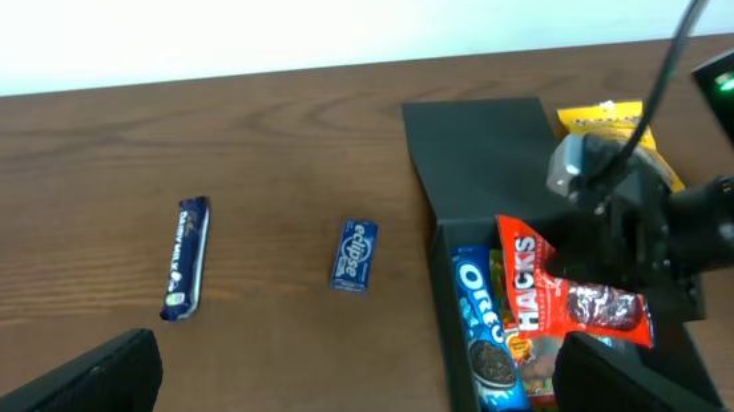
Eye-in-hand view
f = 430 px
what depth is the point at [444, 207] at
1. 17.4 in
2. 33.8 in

1

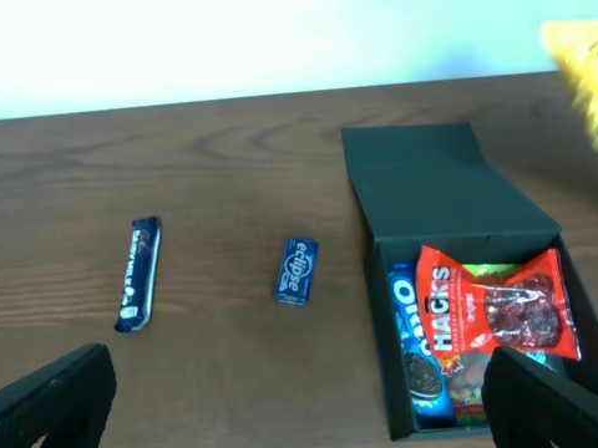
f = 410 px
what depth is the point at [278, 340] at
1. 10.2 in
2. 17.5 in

2

